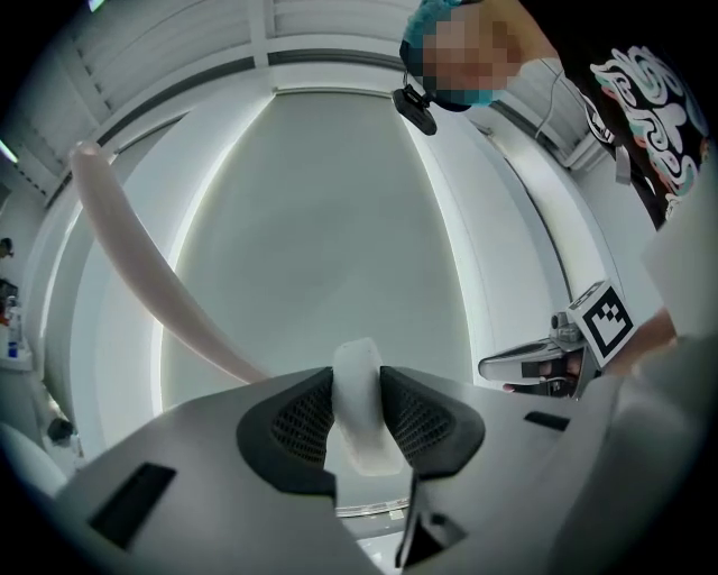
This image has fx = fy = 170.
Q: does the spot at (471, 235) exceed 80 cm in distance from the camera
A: No
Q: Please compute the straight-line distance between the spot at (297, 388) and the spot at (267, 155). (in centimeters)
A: 72.9
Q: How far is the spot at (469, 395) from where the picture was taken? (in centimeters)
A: 6.2
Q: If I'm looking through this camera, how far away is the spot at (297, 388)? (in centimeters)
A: 8.1
